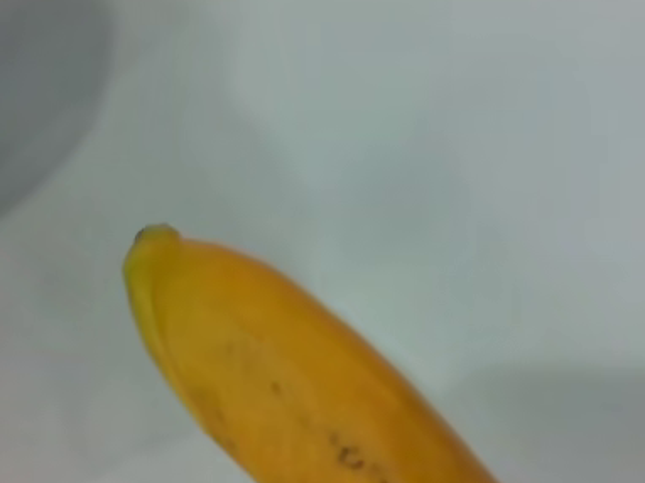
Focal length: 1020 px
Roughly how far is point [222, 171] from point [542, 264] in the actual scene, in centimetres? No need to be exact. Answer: 11cm
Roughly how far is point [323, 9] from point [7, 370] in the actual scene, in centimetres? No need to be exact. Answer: 16cm
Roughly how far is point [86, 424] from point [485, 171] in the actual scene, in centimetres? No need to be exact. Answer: 15cm
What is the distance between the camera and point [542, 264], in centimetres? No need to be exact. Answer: 33cm
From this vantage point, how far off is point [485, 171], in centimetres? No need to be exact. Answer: 34cm
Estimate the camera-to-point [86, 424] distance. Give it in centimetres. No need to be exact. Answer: 30cm
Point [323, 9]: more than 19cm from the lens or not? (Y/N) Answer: Y
